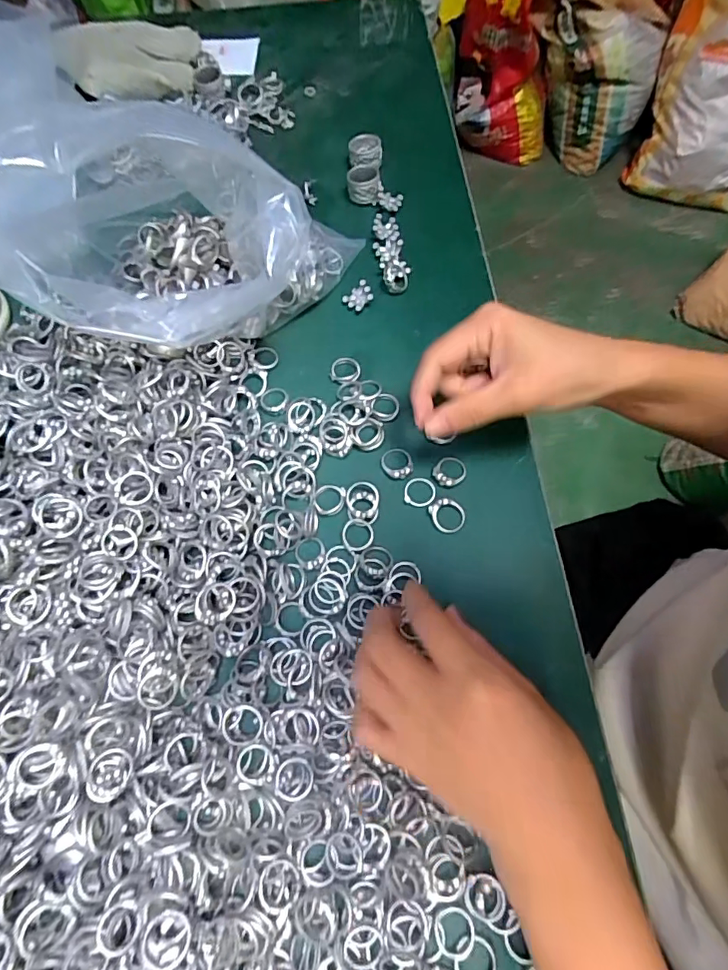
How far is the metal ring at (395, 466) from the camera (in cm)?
34.2
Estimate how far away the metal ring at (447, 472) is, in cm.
34.0
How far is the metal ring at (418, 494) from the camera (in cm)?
33.6
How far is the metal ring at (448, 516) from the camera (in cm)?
33.0
